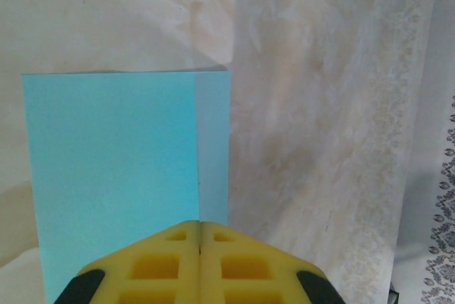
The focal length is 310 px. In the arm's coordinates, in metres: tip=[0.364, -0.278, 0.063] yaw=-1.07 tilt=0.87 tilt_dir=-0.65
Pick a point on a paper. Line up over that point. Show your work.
Paper: pixel (129, 147)
Spot straight below the gripper: (125, 202)
Gap right in the image ≈ 0.002 m
Gap up in the image ≈ 0.022 m
Image right, in the arm's axes = (cos(yaw), sin(yaw)) = (cos(-1.07), sin(-1.07)) = (0.480, -0.877)
Image up, in the arm's axes = (-sin(yaw), cos(yaw)) = (0.877, 0.480)
Move = gap right × image right + gap up × image up = 0.002 × (0.480, -0.877) + 0.022 × (0.877, 0.480) = (0.020, 0.009) m
Target = tip + move = (0.364, -0.278) + (0.020, 0.009) = (0.384, -0.269) m
Length of the move = √(0.020² + 0.009²) = 0.022 m
Lined up before moving (within 0.02 m)? 0.022 ≥ 0.02, so no
